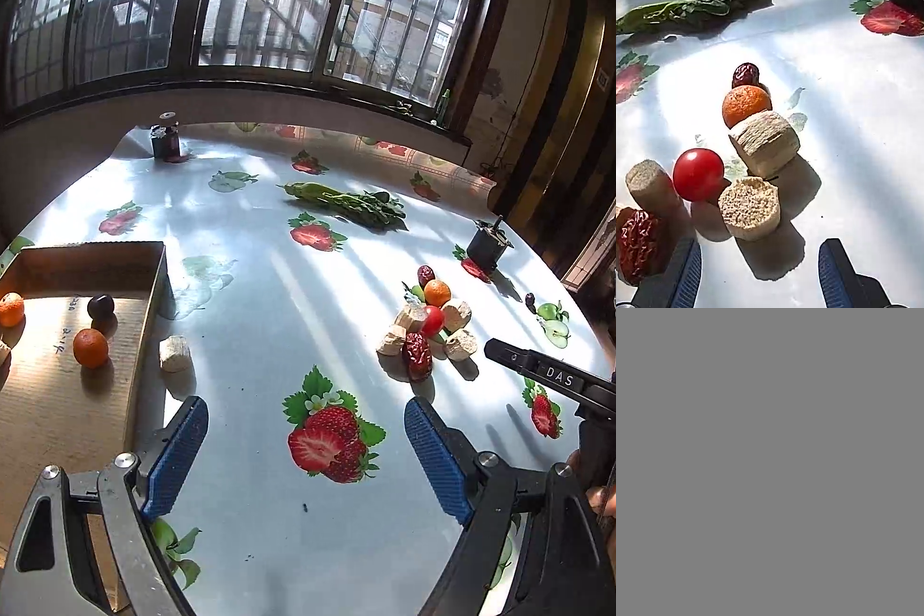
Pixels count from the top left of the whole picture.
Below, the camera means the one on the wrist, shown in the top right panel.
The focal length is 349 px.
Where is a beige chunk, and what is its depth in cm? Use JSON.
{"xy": [750, 207], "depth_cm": 17.4}
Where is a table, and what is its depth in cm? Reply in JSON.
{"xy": [905, 161], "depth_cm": 18.4}
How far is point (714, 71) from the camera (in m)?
0.288
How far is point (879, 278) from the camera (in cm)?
15.1
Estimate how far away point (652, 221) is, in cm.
18.6
